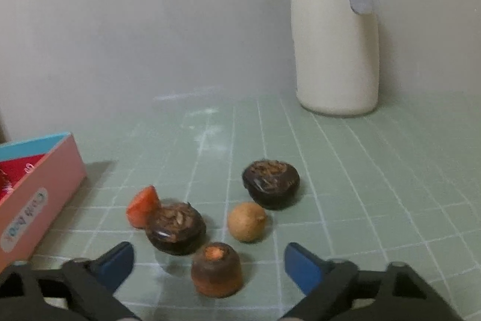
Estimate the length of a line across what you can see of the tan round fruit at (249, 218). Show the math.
True size: about 2.8 cm
Endpoints: (238, 240), (257, 204)
Apparent size = sqrt((257 - 238)^2 + (240 - 204)^2) = 41 px
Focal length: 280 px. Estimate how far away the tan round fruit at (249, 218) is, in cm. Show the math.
Depth = focal length * true size / apparent size = 280 * 2.8 / 41 = 19.1 cm
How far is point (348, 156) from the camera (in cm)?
26.2
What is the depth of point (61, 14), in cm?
43.2
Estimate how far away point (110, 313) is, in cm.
6.2
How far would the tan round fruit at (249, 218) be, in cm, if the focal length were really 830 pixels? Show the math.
Depth = focal length * true size / apparent size = 830 * 2.8 / 41 = 56.7 cm
